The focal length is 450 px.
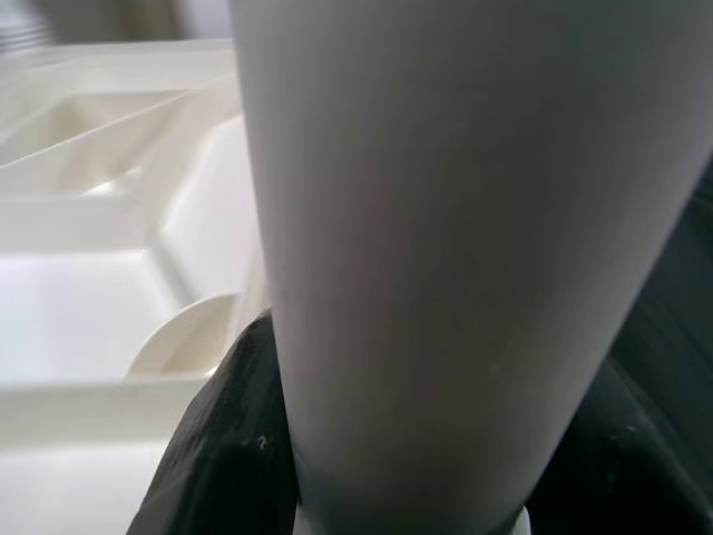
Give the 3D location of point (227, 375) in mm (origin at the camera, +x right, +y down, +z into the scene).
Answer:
(-18, 16, 63)

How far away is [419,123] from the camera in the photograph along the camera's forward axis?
0.137 feet

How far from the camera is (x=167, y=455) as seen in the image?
58 mm

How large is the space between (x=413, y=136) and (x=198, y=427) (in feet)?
0.146

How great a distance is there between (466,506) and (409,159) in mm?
43

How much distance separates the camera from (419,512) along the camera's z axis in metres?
0.057

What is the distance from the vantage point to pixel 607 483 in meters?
0.055

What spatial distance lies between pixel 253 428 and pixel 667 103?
58 mm

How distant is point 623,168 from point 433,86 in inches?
0.84

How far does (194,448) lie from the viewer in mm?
56

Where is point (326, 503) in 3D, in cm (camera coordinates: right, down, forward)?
(-0.4, 3.3, 6.2)

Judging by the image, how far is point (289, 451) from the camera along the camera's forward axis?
0.203 feet

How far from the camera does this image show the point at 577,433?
0.187 feet

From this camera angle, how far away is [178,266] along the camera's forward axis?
0.233m

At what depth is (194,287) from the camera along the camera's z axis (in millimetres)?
220

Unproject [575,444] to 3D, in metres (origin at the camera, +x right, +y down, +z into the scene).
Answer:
(0.028, 0.023, 0.057)
